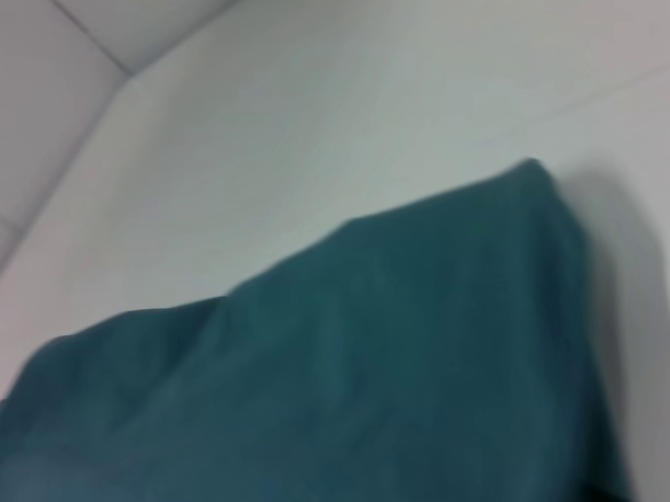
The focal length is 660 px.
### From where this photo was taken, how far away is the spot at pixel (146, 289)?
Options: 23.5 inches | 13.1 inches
23.5 inches

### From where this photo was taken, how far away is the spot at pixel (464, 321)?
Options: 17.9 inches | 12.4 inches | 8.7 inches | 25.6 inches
12.4 inches

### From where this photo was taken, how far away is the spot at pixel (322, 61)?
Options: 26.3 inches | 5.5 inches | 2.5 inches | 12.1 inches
26.3 inches

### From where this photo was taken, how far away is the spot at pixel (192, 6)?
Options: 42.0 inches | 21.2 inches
42.0 inches

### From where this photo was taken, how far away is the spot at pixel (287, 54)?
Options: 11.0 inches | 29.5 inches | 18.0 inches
29.5 inches

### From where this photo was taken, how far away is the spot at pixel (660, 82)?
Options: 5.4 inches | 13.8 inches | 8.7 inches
13.8 inches

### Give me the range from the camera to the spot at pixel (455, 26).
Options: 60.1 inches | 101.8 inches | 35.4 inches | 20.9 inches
20.9 inches

